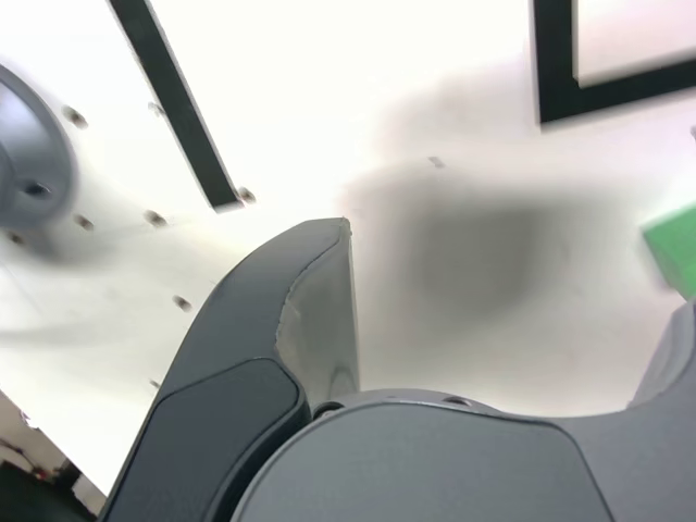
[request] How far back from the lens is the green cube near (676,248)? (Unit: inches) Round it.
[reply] Approx. 8 inches.
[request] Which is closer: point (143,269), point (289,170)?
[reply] Point (289,170).
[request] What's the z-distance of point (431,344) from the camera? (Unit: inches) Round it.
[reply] Approx. 12 inches.
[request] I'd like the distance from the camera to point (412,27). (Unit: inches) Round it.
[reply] Approx. 8 inches.
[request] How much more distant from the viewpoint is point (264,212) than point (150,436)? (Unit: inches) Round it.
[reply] Approx. 8 inches.
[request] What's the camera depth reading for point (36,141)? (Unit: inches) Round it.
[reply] Approx. 9 inches.
